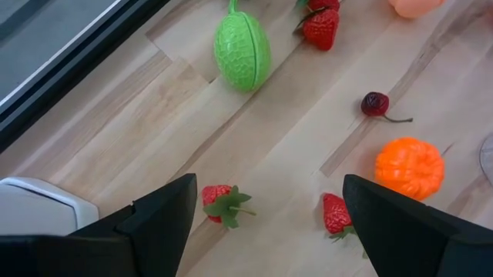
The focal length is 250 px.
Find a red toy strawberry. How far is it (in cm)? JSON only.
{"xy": [223, 199], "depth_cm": 19.8}
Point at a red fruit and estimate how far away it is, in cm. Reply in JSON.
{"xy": [320, 24], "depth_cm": 22.5}
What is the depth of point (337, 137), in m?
0.236
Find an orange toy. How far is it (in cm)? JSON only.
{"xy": [410, 170], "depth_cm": 19.4}
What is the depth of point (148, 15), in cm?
25.6
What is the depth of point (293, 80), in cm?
24.6
